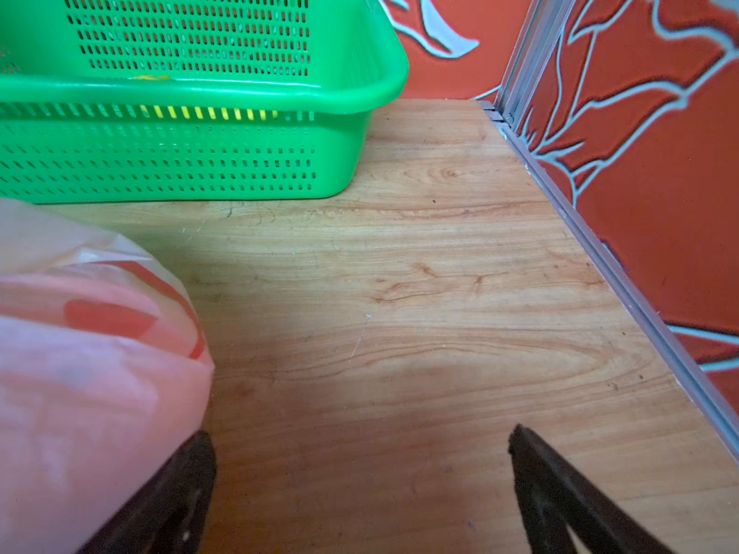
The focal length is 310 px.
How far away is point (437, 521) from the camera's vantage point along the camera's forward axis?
0.480 ft

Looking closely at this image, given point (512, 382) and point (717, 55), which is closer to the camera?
point (512, 382)

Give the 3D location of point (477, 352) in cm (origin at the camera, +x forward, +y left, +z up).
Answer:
(19.8, -6.8, -4.4)

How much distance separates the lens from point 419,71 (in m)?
0.412

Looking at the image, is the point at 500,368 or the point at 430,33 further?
the point at 430,33

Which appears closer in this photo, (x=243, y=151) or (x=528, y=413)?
(x=528, y=413)

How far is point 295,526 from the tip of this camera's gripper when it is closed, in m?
0.077

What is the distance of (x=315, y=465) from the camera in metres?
0.154

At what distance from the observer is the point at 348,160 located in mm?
231

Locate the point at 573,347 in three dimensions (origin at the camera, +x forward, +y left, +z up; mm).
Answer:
(207, -133, -43)

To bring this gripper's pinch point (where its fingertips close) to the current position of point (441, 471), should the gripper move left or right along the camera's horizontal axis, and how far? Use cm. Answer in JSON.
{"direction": "right", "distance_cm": 3.9}

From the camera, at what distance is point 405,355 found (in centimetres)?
19.2

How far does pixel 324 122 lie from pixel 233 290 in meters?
0.118

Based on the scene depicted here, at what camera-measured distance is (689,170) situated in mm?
260

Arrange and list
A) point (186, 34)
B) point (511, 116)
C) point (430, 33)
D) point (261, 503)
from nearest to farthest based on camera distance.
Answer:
1. point (261, 503)
2. point (186, 34)
3. point (430, 33)
4. point (511, 116)

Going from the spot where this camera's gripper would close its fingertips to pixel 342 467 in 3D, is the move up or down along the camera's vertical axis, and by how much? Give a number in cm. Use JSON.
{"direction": "down", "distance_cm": 4.0}

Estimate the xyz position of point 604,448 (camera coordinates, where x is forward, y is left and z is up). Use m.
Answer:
(0.172, -0.126, -0.086)

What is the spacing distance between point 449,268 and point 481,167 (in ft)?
0.465

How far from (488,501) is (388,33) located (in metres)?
0.294

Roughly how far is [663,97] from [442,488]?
1.153 ft

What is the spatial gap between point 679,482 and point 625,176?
26.1 centimetres

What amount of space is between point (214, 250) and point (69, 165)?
0.102 meters

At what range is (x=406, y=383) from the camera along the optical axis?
7.14 inches

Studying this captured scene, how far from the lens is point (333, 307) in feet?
0.675

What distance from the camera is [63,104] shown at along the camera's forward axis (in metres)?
0.161

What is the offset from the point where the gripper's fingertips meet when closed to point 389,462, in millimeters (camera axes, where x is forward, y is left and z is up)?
(62, -13, -39)

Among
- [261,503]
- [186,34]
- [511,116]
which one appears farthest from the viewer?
[511,116]
